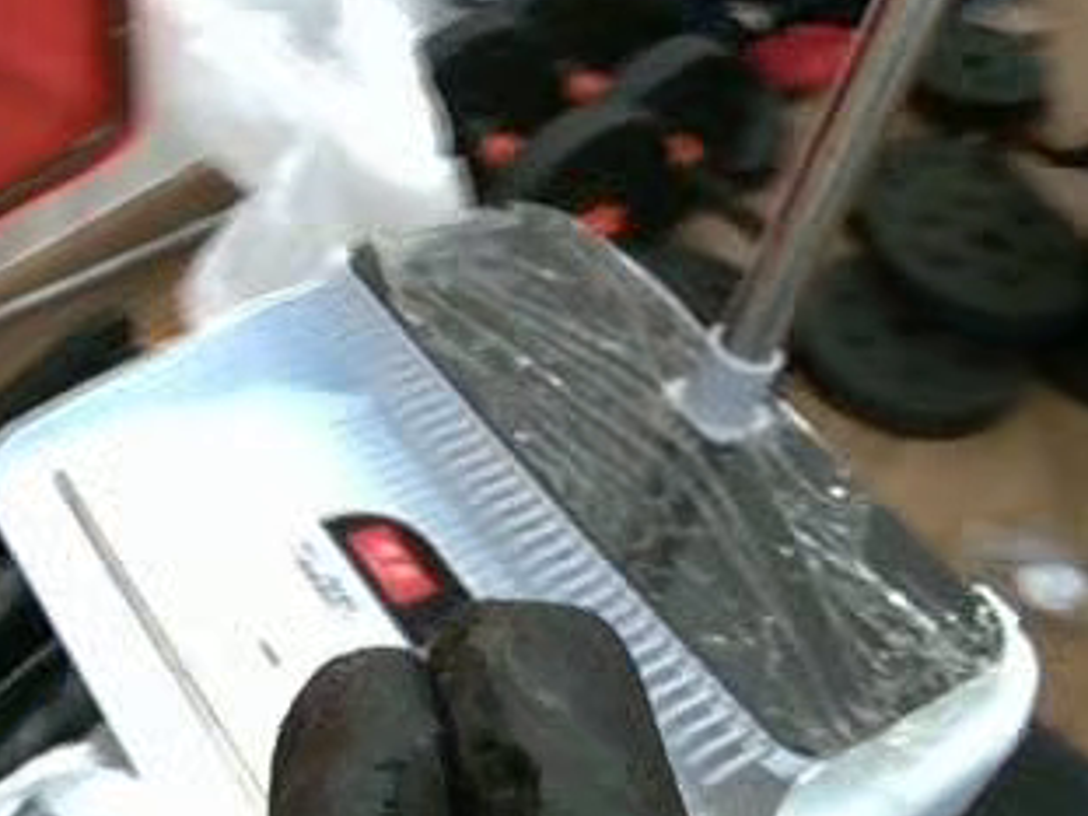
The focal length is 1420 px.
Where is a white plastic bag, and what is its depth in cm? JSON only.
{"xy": [334, 141], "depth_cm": 107.4}
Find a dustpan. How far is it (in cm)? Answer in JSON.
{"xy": [474, 415], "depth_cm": 44.8}
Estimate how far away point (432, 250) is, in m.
0.491
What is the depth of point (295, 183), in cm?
108.2
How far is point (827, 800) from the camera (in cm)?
38.7
